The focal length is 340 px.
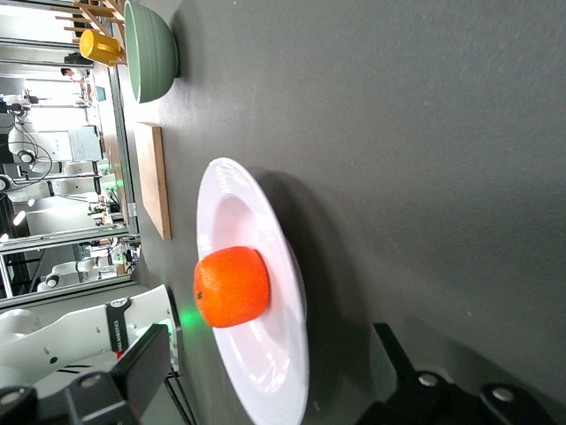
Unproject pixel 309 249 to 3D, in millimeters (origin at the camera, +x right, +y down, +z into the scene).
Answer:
(17, 24, 236)

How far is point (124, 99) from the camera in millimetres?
1130

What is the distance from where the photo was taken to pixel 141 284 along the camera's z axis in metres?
1.36

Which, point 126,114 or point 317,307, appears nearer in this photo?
point 317,307

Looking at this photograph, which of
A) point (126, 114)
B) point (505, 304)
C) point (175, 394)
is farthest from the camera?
point (126, 114)

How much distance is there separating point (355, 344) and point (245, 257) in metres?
0.12

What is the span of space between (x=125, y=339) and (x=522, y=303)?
2.685 ft

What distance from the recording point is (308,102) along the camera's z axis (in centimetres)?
21.5

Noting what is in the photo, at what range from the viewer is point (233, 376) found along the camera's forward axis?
326 millimetres

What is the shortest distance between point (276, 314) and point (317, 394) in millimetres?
66

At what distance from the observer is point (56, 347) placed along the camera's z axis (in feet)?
2.30

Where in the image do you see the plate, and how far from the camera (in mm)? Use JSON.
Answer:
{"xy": [237, 212], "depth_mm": 303}

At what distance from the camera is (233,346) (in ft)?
1.10

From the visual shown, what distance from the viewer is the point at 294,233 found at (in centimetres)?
25.1

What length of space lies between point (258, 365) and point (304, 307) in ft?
0.33

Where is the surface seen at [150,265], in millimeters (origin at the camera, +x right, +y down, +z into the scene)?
(-427, 163, 1081)

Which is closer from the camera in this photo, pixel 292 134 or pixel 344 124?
pixel 344 124

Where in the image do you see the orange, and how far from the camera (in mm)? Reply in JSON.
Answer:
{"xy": [232, 285], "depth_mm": 270}

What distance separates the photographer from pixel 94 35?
0.82m
